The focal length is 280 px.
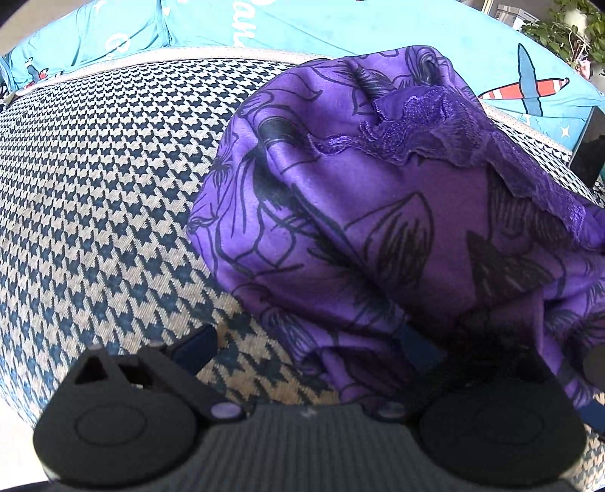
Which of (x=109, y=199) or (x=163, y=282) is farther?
(x=109, y=199)

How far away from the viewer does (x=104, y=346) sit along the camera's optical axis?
13.9cm

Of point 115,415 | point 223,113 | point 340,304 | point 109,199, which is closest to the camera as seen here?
point 115,415

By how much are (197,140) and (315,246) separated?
7.92 inches

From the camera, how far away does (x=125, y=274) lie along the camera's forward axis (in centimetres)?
16.7

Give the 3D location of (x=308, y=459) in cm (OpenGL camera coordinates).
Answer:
(0.0, -3.8, -4.4)

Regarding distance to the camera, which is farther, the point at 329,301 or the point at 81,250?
the point at 81,250

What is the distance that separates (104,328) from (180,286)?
63 millimetres

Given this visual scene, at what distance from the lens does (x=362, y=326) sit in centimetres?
11.5

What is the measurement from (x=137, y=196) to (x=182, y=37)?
0.366 meters

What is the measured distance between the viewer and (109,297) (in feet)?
0.515

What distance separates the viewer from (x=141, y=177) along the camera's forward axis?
21.6 cm

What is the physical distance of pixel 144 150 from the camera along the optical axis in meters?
0.235

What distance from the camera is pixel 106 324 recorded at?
147mm

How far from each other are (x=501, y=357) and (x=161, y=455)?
101 mm

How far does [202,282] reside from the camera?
17.1cm

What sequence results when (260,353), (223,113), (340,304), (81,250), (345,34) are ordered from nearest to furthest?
(340,304) < (260,353) < (81,250) < (223,113) < (345,34)

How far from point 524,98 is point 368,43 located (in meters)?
0.280

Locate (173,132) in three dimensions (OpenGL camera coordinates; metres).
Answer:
(-0.141, 0.134, -0.247)

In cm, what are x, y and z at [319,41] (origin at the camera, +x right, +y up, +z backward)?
(1.5, 33.4, -33.4)

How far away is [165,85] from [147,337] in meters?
0.337

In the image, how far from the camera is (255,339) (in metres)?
0.155

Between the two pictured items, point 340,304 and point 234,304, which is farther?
point 234,304
